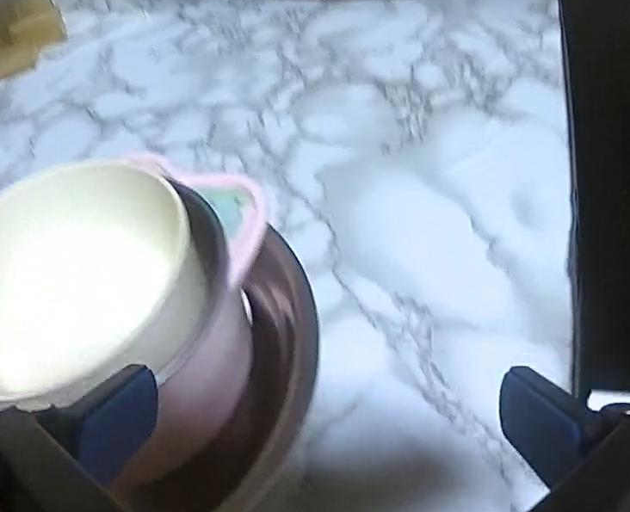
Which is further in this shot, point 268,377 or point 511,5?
point 511,5

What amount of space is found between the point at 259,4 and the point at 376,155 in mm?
223

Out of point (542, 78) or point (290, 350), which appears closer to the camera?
point (290, 350)

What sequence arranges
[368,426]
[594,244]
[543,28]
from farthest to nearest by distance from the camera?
[543,28], [594,244], [368,426]

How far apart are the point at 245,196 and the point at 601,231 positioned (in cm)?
17.5

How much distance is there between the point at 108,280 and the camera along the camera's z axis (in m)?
0.243

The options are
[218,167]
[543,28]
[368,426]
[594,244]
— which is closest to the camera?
[368,426]

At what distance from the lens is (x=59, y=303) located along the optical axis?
24.0 cm

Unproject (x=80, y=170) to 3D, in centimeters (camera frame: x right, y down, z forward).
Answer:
(-9.5, -3.4, 24.3)

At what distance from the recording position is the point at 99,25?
1.719ft

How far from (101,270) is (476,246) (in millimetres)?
177

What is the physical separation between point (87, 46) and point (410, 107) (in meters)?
0.297

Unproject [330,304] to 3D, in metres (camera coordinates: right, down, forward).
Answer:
(0.007, 0.023, 0.297)

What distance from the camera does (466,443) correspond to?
0.796 ft

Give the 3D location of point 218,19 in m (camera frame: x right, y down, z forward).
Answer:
(-0.081, -0.194, 0.493)

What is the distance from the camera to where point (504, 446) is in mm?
238

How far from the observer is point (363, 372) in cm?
27.1

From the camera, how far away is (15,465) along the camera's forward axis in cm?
7.4

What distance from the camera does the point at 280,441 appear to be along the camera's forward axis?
0.215 meters

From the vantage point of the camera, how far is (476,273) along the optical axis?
296 millimetres

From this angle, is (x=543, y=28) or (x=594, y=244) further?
(x=543, y=28)

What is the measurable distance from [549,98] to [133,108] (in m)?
0.282

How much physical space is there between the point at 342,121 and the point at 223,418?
0.218 meters
